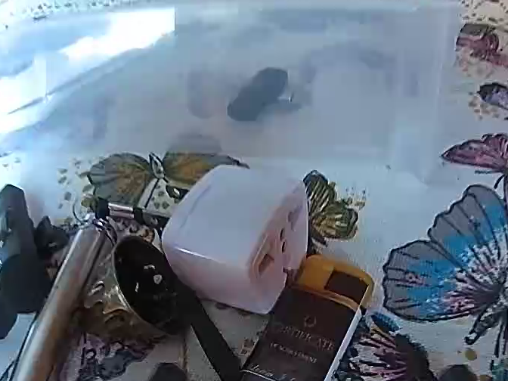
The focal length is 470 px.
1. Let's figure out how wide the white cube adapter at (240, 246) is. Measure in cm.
4.1 centimeters or so.
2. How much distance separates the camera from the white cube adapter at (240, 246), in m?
Roughly 0.116 meters.
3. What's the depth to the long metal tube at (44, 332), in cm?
Maybe 12.5 centimeters.
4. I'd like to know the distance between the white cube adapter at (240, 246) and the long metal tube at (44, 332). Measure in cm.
Estimated: 6.9 centimeters.
